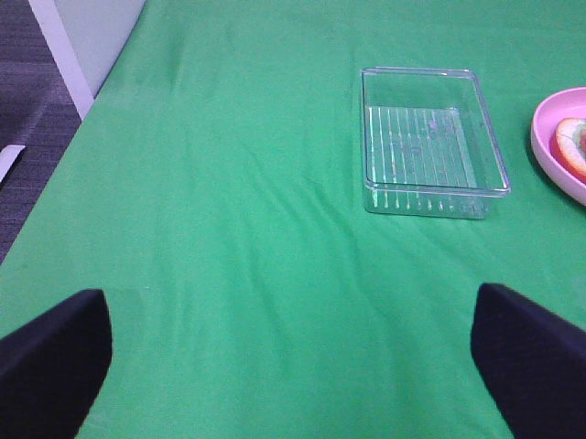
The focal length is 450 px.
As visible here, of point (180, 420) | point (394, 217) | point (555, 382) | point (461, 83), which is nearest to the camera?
point (555, 382)

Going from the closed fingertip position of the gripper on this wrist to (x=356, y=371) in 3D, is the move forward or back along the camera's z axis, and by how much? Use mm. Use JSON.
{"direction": "forward", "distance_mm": 236}

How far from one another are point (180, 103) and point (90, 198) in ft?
0.558

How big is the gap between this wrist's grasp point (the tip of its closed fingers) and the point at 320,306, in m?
0.278

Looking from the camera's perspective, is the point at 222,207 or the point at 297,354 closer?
the point at 297,354

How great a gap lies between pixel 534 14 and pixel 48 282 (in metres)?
0.764

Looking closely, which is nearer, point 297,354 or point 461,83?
point 297,354

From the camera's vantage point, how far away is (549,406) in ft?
0.297

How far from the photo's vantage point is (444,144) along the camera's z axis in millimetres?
526

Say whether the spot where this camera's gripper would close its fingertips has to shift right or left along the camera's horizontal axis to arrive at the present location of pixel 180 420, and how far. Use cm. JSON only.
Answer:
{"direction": "left", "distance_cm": 8.1}

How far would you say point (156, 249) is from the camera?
42.9 cm

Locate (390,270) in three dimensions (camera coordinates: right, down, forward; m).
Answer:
(0.091, 0.065, 0.416)

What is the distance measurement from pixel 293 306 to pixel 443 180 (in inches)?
8.70

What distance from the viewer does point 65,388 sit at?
0.323 feet

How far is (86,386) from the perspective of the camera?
0.107m

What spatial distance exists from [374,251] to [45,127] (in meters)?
1.496

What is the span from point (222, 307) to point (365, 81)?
32.0cm

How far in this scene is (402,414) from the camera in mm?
337

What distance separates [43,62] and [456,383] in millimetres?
1962

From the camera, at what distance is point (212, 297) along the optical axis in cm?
39.6

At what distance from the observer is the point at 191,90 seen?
1.932ft

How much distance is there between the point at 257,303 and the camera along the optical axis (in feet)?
1.290

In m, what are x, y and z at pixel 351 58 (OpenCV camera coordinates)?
(0.084, -0.198, 0.637)

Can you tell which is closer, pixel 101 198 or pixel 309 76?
pixel 101 198

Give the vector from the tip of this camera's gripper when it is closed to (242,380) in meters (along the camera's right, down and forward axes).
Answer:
(-0.038, 0.109, 0.231)

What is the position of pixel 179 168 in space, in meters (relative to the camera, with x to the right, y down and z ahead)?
(-0.123, -0.034, 0.497)

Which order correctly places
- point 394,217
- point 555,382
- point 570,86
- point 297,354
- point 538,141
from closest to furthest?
point 555,382 < point 297,354 < point 394,217 < point 538,141 < point 570,86
